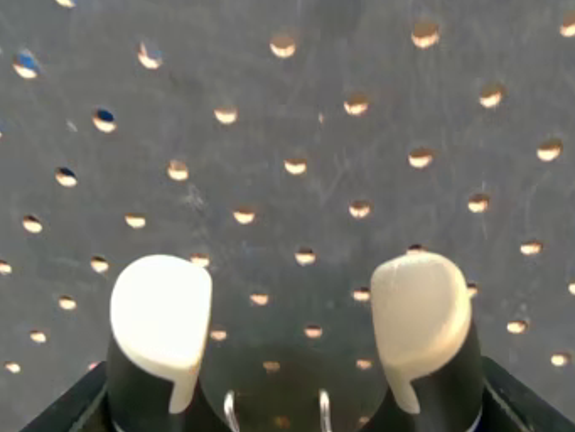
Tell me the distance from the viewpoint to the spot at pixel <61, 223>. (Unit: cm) About 12.9 centimeters from the camera.
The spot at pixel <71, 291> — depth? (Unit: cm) It's roughly 14.3 centimeters from the lens.
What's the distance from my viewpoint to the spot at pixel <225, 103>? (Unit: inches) Roughly 4.3 inches from the viewpoint.
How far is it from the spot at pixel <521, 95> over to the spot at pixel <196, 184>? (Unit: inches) Roughly 2.7 inches in a straight line.
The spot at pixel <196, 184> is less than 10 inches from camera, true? yes
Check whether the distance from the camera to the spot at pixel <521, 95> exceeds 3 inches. yes
